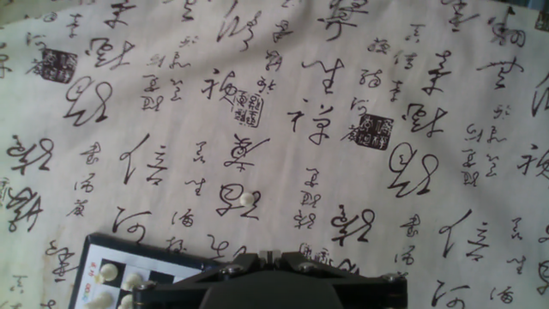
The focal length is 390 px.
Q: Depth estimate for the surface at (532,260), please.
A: 36.3 cm
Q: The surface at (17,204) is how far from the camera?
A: 36.3 cm
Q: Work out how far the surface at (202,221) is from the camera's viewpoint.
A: 36.5 cm
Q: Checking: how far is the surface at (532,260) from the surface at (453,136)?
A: 13.7 cm
